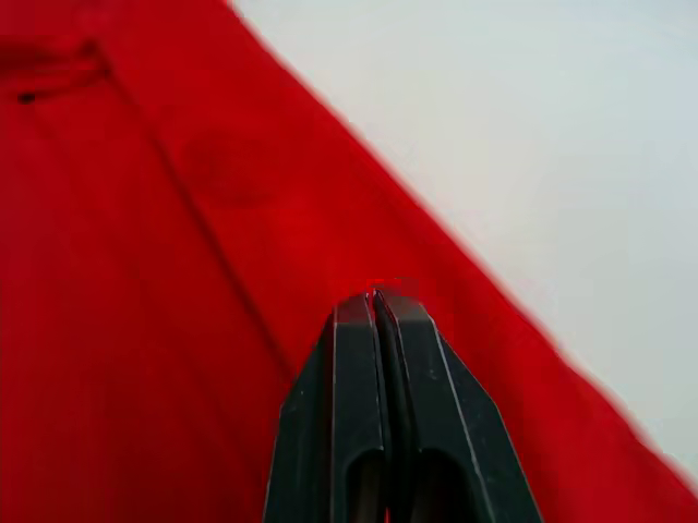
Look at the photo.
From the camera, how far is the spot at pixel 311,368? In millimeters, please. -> 68
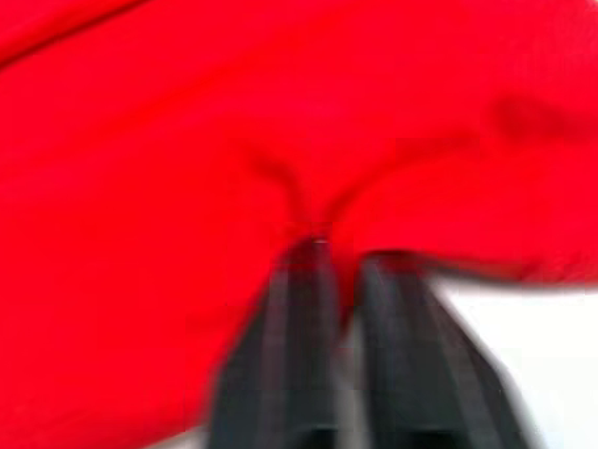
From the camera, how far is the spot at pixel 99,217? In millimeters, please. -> 118
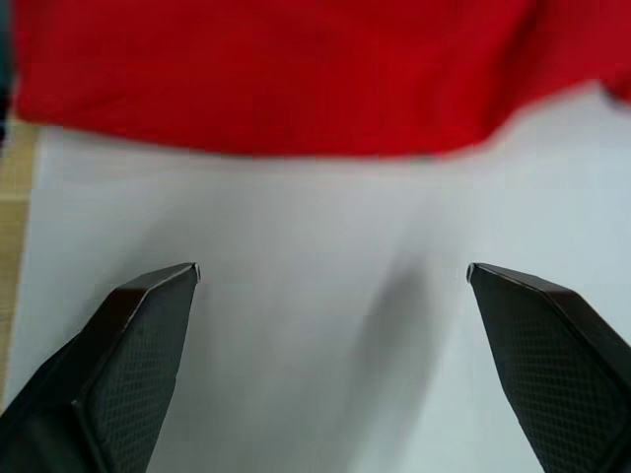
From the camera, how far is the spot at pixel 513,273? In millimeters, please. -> 89
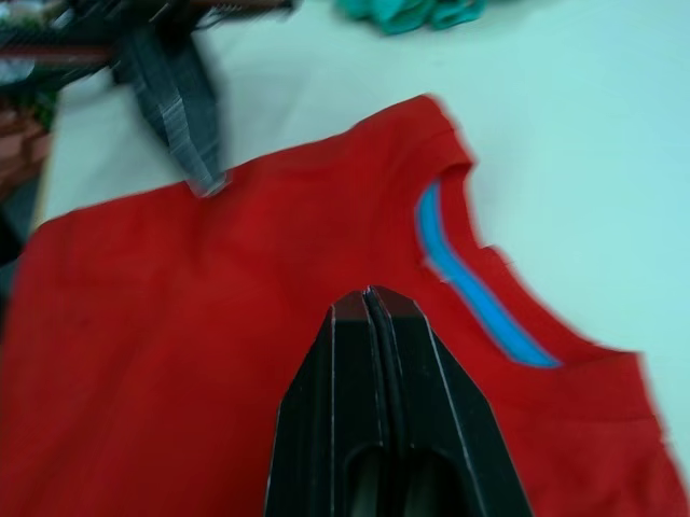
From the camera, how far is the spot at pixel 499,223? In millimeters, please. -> 177
